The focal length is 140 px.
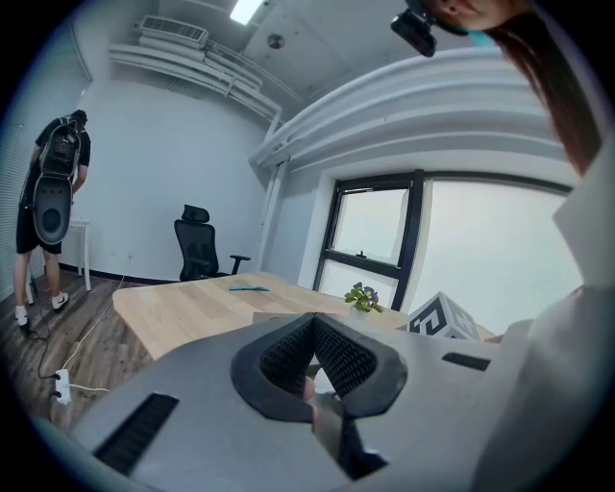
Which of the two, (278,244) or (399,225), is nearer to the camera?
(399,225)

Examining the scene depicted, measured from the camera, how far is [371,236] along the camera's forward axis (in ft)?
4.412

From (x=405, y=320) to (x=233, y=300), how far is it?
0.713 metres

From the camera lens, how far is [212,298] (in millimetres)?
422

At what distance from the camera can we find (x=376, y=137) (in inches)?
41.01

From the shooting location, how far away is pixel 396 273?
42.13 inches

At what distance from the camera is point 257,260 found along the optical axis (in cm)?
182.8

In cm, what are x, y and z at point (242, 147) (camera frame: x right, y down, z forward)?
(-99.7, -143.1, 179.4)

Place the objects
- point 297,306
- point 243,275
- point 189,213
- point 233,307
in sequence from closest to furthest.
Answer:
point 233,307 → point 297,306 → point 243,275 → point 189,213

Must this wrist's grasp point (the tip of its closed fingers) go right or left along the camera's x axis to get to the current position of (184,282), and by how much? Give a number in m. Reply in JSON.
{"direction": "left", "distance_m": 0.499}

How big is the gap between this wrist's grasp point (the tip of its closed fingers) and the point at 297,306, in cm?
46.8

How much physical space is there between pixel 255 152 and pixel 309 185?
947mm

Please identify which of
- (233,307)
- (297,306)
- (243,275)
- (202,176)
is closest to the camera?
(233,307)

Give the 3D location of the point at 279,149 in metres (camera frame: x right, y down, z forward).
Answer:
(-0.379, -1.159, 1.565)

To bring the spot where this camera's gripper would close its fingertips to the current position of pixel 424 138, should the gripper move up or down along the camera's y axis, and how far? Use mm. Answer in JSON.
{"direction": "up", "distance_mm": 842}

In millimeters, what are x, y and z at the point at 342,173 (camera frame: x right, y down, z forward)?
(350, -769, 1460)

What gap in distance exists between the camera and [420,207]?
0.967 m

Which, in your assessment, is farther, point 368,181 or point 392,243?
point 368,181

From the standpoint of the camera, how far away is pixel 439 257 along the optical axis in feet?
2.988

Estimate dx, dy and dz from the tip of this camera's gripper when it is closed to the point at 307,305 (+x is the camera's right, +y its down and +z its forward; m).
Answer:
(-0.021, 0.194, 0.452)

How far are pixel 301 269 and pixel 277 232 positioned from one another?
738 millimetres

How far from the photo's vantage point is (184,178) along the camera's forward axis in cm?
138.6

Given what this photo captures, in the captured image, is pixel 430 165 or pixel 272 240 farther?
pixel 272 240

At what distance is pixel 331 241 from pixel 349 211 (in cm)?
39.2

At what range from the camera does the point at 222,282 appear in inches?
22.40

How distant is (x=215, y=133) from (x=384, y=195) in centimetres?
229.3

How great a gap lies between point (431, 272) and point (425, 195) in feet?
2.079
